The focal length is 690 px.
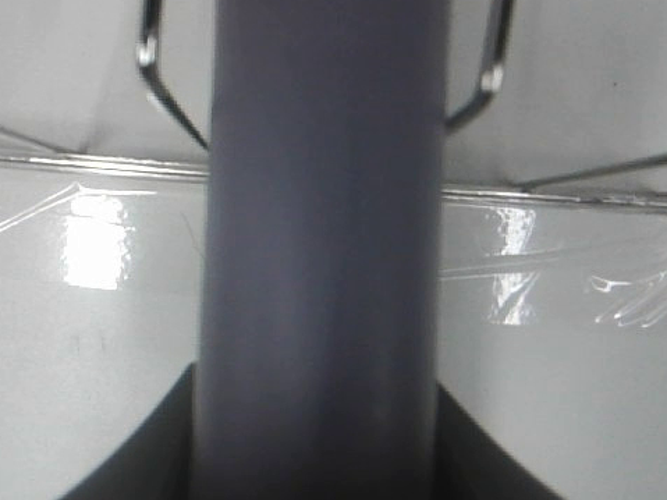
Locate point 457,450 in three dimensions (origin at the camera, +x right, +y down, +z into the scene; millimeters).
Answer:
(15, 25, 89)

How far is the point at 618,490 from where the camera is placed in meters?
0.191

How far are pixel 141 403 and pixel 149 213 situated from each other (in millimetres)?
50

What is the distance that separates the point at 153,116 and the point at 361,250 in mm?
103

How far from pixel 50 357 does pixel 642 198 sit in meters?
0.158

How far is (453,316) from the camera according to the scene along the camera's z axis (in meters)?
0.184

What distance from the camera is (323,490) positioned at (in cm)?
8.6

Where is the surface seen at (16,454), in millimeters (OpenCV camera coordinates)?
(-83, 54, 182)

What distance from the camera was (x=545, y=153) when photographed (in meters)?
0.181

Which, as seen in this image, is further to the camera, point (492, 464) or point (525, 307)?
point (525, 307)

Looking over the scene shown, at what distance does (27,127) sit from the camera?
17.4 centimetres

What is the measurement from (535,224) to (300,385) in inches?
4.45

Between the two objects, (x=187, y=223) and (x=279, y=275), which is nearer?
(x=279, y=275)

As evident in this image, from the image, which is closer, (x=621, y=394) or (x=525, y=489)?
(x=525, y=489)

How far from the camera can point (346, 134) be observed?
0.303ft

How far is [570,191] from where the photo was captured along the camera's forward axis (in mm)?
182

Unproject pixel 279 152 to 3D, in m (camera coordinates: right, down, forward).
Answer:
(-0.007, -0.013, 0.092)

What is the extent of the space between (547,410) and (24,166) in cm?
15.0

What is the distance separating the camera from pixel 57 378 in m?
0.181

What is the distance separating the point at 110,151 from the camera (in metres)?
0.175

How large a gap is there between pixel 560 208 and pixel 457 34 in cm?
5.2
